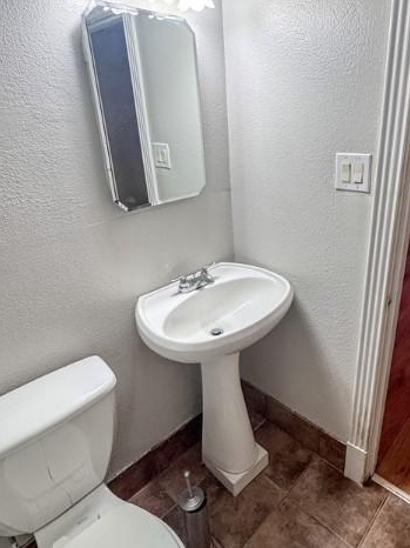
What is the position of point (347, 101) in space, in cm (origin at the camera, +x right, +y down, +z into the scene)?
(43, -52, 100)

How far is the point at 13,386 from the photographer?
3.71 ft

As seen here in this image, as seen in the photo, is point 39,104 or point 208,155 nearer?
point 39,104

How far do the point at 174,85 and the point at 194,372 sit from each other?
1.15 metres

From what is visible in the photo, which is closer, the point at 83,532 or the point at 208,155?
the point at 83,532

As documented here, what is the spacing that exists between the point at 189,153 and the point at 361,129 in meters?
0.61

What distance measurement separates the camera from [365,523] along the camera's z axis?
4.25ft

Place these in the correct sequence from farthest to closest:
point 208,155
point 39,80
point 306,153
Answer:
point 208,155 > point 306,153 > point 39,80

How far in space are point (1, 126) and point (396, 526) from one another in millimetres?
1777

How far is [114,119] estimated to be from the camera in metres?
1.11

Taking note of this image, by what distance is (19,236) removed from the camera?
1.04 metres

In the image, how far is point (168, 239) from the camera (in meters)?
1.37

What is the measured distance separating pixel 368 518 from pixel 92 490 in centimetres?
98

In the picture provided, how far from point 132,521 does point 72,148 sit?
1.03 m

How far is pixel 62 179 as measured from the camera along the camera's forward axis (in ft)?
3.51

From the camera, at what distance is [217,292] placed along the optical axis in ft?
4.62

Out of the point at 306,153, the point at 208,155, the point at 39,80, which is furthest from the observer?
the point at 208,155

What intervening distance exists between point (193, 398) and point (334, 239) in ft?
3.14

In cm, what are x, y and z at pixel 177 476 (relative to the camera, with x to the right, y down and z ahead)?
(-10, 84, 159)

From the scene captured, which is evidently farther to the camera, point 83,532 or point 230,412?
point 230,412

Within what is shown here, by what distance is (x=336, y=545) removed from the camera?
1.25 metres

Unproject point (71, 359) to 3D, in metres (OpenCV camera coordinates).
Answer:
(-0.41, 0.26, 1.23)

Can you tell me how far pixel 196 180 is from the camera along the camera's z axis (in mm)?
1355
